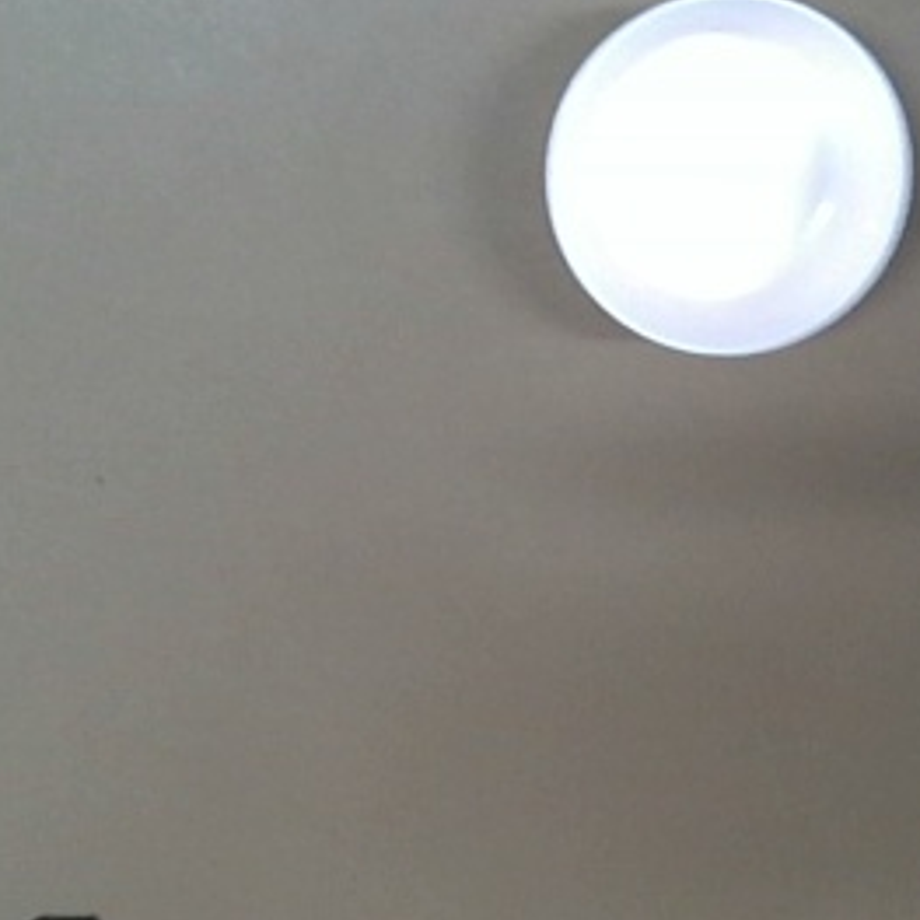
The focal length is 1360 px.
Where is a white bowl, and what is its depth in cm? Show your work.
Location: (732, 166)
Endpoints: (599, 302), (859, 42)
Span in pixels = sqrt((859 - 599)^2 + (302 - 42)^2) = 368 px
True span ≈ 12.5 cm
Distance from the camera = focal length * true span / span in pixels = 1360 * 12.5 / 368 = 46.2 cm
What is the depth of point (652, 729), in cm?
55.9
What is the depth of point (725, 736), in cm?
56.0
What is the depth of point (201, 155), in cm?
49.0
